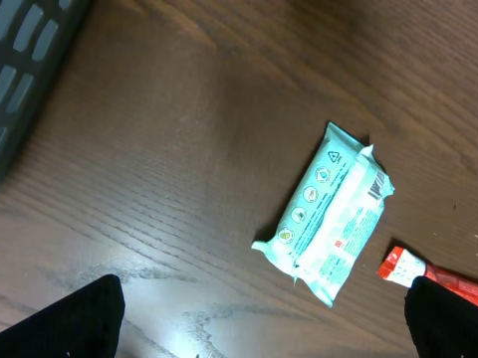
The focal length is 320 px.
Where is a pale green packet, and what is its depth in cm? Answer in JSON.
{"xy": [314, 248], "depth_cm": 25.8}
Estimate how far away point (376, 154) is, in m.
0.288
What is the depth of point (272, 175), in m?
0.276
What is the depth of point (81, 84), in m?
0.250
